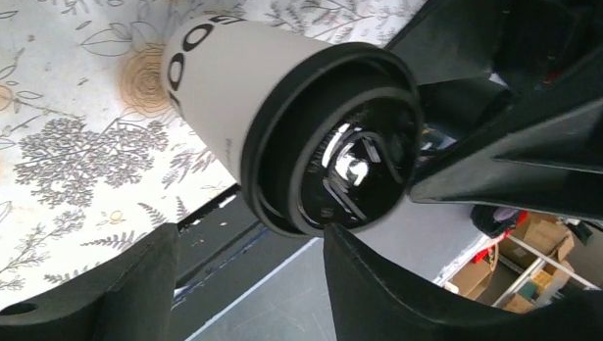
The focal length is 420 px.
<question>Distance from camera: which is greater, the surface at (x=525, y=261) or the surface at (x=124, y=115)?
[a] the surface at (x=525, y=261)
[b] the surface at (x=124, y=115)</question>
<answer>[a]</answer>
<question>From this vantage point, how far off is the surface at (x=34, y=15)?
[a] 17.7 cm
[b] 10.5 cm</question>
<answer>[a]</answer>
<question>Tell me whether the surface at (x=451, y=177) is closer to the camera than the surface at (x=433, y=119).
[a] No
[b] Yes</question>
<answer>[b]</answer>
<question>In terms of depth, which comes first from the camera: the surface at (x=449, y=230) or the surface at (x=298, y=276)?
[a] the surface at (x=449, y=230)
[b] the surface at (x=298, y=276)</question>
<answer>[b]</answer>
